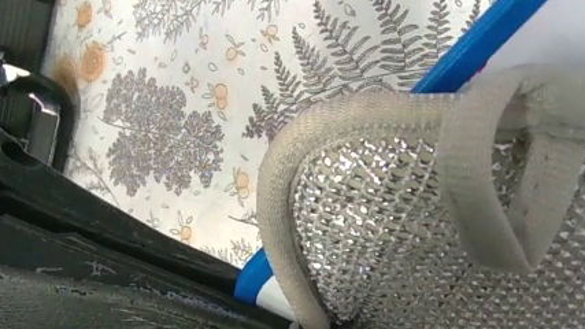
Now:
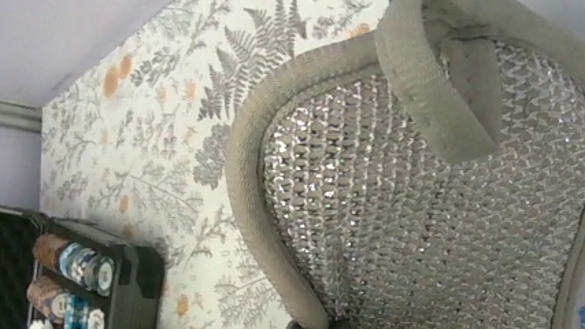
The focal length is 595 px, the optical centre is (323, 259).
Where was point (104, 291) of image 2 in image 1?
out of view
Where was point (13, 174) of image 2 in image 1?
out of view
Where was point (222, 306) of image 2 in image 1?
[138, 13]
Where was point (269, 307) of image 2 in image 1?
[201, 11]
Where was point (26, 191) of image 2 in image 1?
out of view
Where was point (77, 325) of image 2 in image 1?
out of view
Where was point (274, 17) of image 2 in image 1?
out of view
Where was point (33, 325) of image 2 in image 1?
out of view
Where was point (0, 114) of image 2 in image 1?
out of view
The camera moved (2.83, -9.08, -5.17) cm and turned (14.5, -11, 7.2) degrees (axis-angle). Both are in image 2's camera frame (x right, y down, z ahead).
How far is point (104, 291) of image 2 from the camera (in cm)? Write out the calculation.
Match in image 1: out of view, so can't triangulate
Estimated depth ≈ 57.5 cm
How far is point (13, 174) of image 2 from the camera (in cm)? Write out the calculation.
Match in image 1: out of view, so can't triangulate
Estimated depth ≈ 90.6 cm
